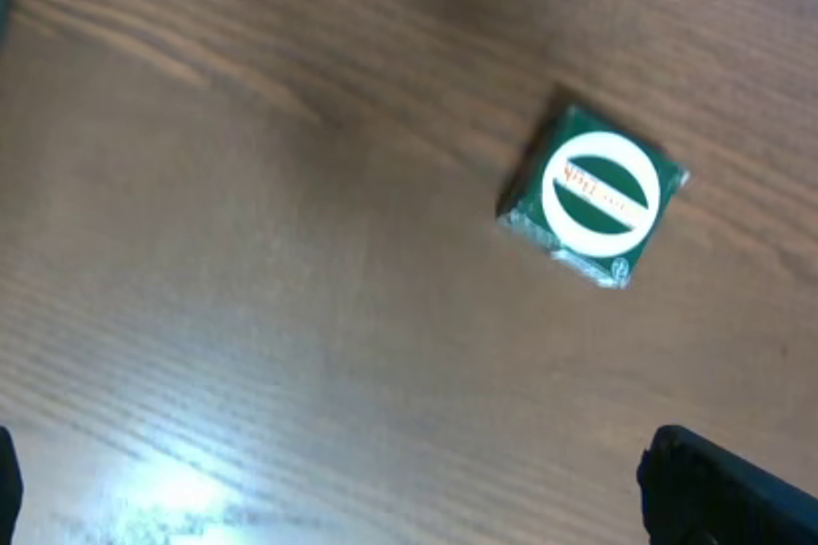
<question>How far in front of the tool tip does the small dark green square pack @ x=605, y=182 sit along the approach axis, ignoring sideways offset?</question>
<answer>20.8 centimeters</answer>
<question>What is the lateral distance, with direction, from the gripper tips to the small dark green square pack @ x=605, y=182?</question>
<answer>Right: 13.1 centimeters</answer>
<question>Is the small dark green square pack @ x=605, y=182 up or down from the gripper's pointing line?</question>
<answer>Down</answer>
